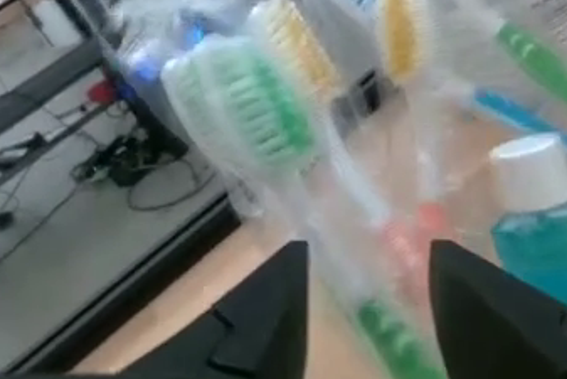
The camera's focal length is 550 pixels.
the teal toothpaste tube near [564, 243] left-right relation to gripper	right
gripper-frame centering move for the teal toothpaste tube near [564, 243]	69 mm to the right, 27 mm down
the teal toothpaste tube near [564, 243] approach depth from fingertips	58 mm
